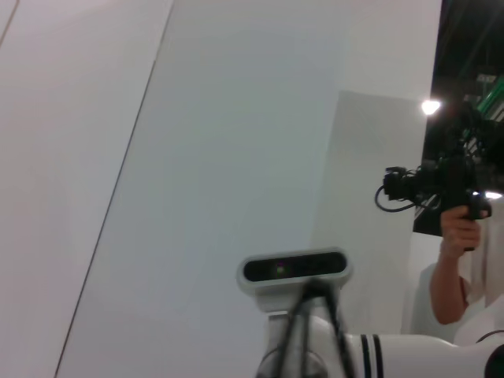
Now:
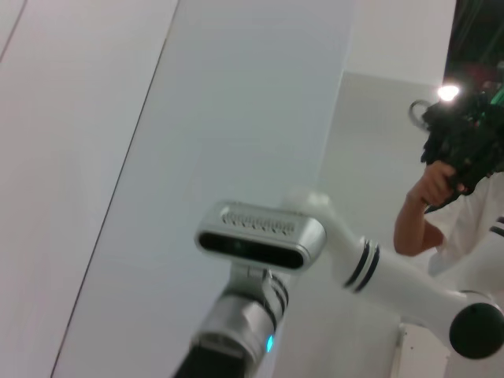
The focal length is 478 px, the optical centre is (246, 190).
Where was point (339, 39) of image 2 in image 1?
[333, 58]
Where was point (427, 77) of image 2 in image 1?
[414, 92]
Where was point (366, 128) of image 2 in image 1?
[357, 146]
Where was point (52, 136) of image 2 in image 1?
[36, 171]
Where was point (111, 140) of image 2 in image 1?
[99, 171]
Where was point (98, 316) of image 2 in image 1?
[90, 362]
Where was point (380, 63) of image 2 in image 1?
[368, 80]
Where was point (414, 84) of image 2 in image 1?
[403, 100]
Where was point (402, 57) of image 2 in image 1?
[389, 74]
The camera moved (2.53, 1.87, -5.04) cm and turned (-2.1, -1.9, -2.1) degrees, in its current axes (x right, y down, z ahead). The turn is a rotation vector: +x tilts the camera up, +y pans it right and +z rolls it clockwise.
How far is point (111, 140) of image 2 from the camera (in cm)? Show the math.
Same point in image 1: (99, 171)
Lens distortion: small
Corrected for the turn = (99, 171) rotated by (2.1, 1.9, 2.1) degrees = (117, 149)
Shift in y = 149 − 140 = 9 px, too small to triangulate
Estimated depth ≈ 86.4 cm
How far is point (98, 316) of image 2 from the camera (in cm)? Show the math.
Same point in image 1: (90, 362)
Lens distortion: small
Corrected for the turn = (90, 362) rotated by (2.1, 1.9, 2.1) degrees = (103, 335)
Shift in y = 335 − 316 = 19 px
Pixels from centre = 335 − 190 = 145 px
Depth = (focal length × move down − pixels from centre × move ahead) ÷ shift = (478 × 1.87 − 145 × (-5.04)) ÷ 19 = (893.86 − (-730.8)) ÷ 19 = 1624.66 ÷ 19 = 85.5 cm
